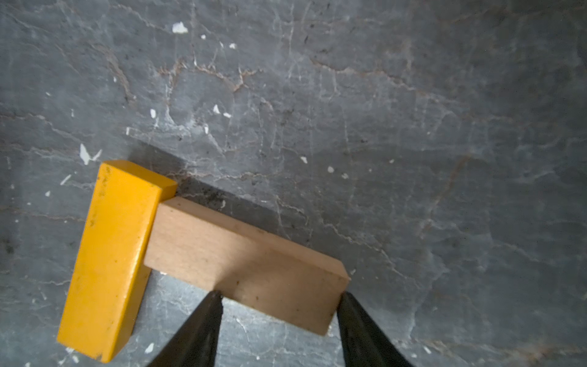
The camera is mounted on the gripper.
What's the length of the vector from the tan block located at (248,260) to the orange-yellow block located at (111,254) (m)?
0.064 m
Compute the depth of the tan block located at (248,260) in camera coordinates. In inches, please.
3.6 in
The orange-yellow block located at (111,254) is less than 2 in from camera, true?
No
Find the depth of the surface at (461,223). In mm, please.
100 mm
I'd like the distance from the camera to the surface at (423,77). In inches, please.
3.7 in
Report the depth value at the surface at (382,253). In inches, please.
4.1 in
